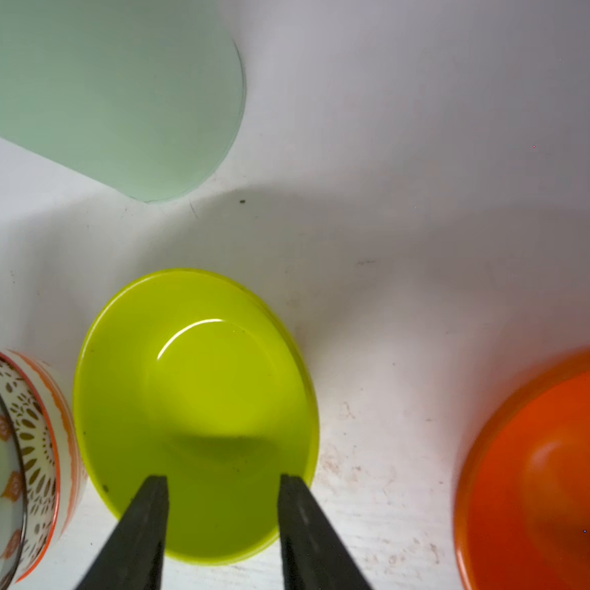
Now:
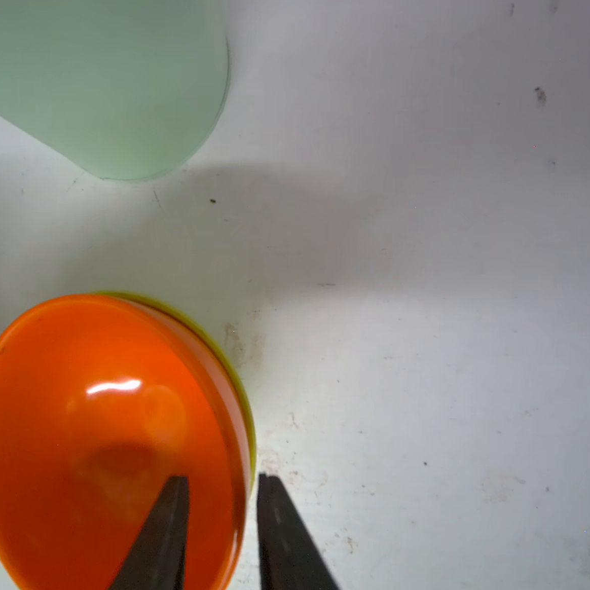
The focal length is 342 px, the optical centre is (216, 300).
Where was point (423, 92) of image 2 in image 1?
[450, 44]
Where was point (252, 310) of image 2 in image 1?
[292, 300]
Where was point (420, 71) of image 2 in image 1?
[442, 24]
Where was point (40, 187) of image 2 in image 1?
[100, 220]
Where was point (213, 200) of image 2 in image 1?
[242, 201]
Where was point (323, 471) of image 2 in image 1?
[389, 465]
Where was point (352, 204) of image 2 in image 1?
[384, 176]
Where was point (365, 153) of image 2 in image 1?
[392, 122]
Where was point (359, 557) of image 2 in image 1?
[447, 568]
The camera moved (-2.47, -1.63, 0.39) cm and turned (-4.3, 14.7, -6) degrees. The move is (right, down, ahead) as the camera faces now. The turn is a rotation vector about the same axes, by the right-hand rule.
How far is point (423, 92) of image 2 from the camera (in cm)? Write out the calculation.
Match in image 1: (450, 44)
Lens distortion: small, but non-square pixels can throw off triangulation
Depth ≈ 16.3 cm
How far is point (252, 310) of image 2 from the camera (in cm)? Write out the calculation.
Match in image 1: (292, 300)
Lens distortion: small
Corrected for the turn = (292, 300) rotated by (4.3, -14.7, 6) degrees = (204, 278)
Shift in x = 204 − 252 = -48 px
Pixels from centre = 204 − 216 = -12 px
Depth = (focal length × move right − pixels from centre × move ahead) / shift = (342 × (-2.47) − (-12) × 0.39) / (-48) = (-844.74 − (-4.68)) / (-48) = -840.06 / (-48) = 17.5 cm
